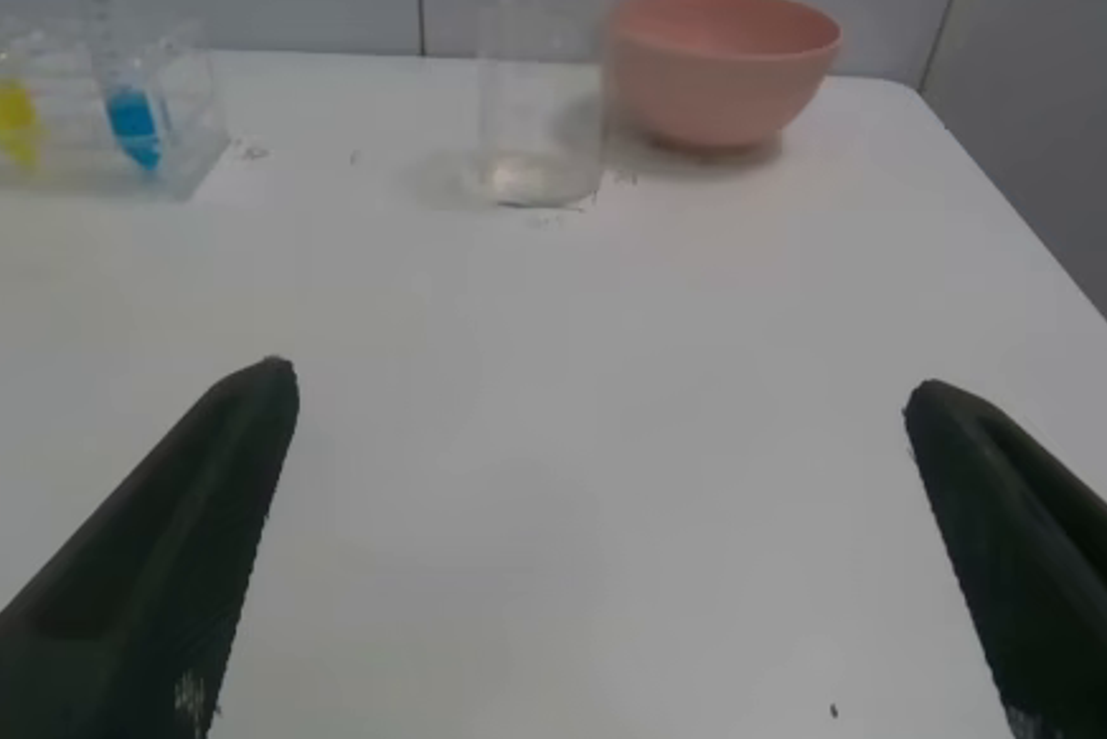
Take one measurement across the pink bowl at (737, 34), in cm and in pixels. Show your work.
Actual size: about 12.7 cm
Opposite edges: (607, 63), (823, 74)
Size in pixels = sqrt((823 - 607)^2 + (74 - 63)^2) = 216 px
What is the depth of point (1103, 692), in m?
0.078
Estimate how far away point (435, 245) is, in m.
0.438
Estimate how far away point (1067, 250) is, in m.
0.749
